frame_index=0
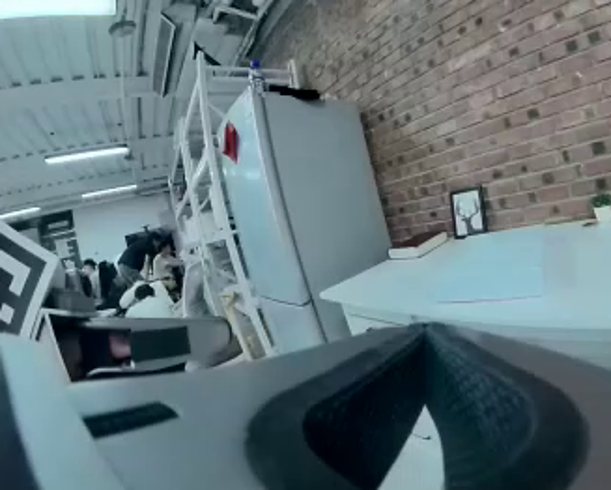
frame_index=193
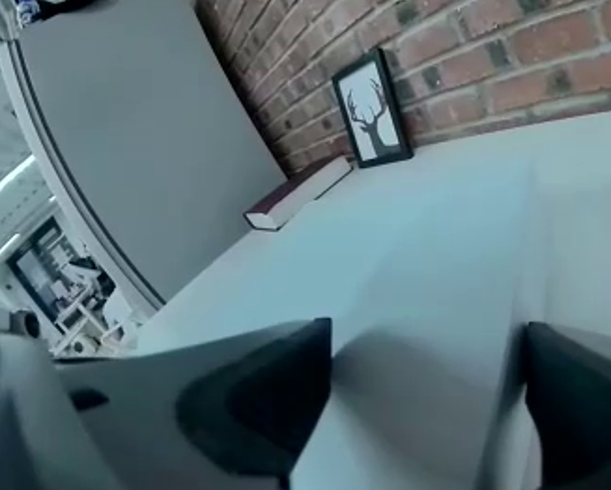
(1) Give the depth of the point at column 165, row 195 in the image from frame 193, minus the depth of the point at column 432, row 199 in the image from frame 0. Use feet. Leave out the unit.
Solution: -1.3
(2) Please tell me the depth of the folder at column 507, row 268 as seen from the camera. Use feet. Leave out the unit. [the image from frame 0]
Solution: 1.4
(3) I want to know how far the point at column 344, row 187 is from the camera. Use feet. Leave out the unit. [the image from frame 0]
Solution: 4.2
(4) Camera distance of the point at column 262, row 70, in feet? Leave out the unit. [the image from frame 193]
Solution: 2.5
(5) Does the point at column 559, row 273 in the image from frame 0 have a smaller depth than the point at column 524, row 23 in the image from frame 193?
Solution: no
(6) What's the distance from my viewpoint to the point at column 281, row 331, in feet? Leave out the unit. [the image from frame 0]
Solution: 4.9
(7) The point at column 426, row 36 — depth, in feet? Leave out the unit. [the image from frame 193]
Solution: 1.1
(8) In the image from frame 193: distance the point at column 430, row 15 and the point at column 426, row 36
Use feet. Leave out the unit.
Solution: 0.1
